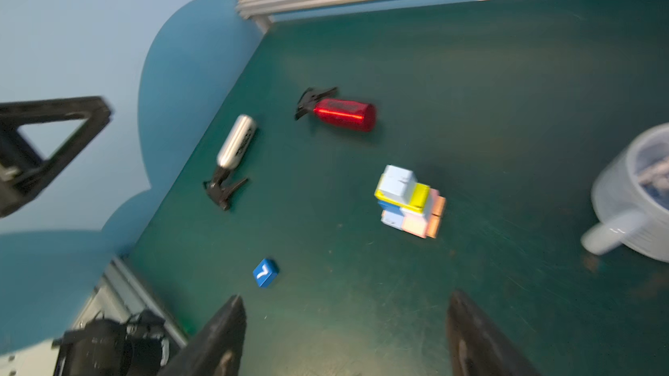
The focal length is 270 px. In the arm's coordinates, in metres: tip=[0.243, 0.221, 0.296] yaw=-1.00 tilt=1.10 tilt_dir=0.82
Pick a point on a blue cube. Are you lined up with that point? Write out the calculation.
Blue cube: pixel (268, 270)
Where the gripper would land if lowered vertically: (443, 328)
Gap right in the picture ~ -0.252 m
Gap up in the picture ~ 0.080 m
Picture right, in the arm's axes = (cos(yaw), sin(yaw)) = (cos(-1.00), sin(-1.00)) = (0.540, -0.841)
Picture up, in the arm's axes = (-sin(yaw), cos(yaw)) = (0.841, 0.540)
Move = gap right * picture right + gap up * picture up = -0.252 * (0.540, -0.841) + 0.080 * (0.841, 0.540) = (-0.069, 0.255) m
New position = tip + move = (0.243, 0.221) + (-0.069, 0.255) = (0.174, 0.476) m
Distance to move = sqrt((-0.069)**2 + 0.255**2) = 0.264 m
Lined up (within 0.02 m)? 0.264 >= 0.02, so no
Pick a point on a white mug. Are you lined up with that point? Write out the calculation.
White mug: pixel (634, 209)
Where the gripper would land if lowered vertically: (443, 328)
Gap right in the picture ~ 0.182 m
Gap up in the picture ~ 0.076 m
Picture right, in the arm's axes = (cos(yaw), sin(yaw)) = (cos(-1.00), sin(-1.00)) = (0.540, -0.841)
Picture up, in the arm's axes = (-sin(yaw), cos(yaw)) = (0.841, 0.540)
Move = gap right * picture right + gap up * picture up = 0.182 * (0.540, -0.841) + 0.076 * (0.841, 0.540) = (0.162, -0.112) m
New position = tip + move = (0.243, 0.221) + (0.162, -0.112) = (0.405, 0.109) m
Distance to move = sqrt(0.162**2 + (-0.112)**2) = 0.197 m
Lined up (within 0.02 m)? 0.197 >= 0.02, so no
